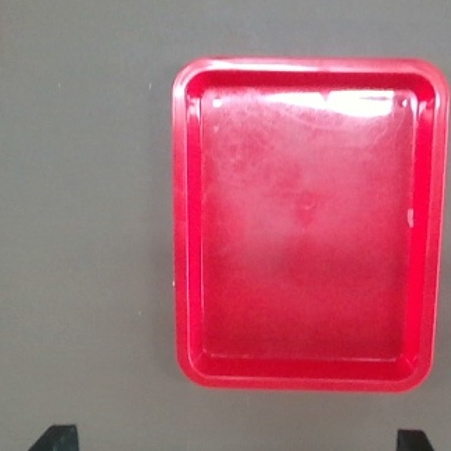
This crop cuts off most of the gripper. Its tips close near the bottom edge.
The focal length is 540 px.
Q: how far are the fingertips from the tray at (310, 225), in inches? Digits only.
16.0
